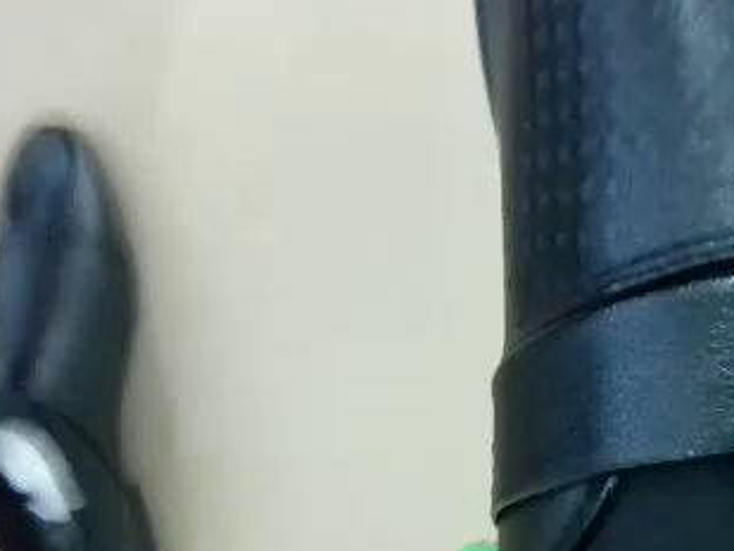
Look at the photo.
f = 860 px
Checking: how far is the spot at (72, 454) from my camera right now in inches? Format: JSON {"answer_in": 14.1}
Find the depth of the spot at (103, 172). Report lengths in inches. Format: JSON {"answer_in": 17.5}
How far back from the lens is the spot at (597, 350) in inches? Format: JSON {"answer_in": 3.9}
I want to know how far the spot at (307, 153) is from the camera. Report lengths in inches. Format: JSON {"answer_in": 17.4}
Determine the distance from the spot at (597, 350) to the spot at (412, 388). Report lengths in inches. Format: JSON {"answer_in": 12.8}
